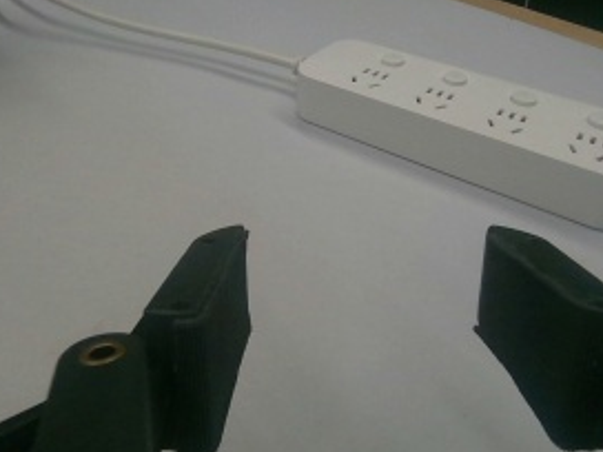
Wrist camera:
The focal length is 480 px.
* **depth at point (502, 269):** 0.09 m.
* **depth at point (468, 430):** 0.16 m.
* **depth at point (151, 91):** 0.33 m.
* **depth at point (597, 167):** 0.22 m.
* **depth at point (515, 160):** 0.24 m.
* **depth at point (178, 302):** 0.07 m.
* **straight-line distance point (597, 167) to point (74, 266):** 0.24 m.
* **point (151, 91) distance from point (502, 269):** 0.30 m.
